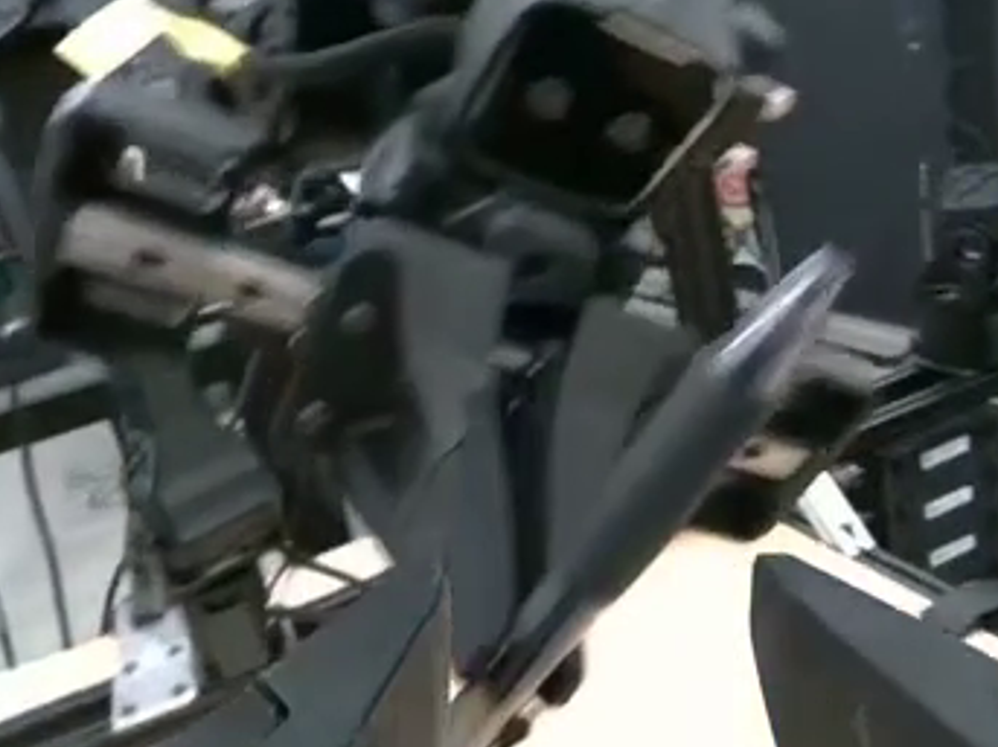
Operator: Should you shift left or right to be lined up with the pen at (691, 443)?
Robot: right
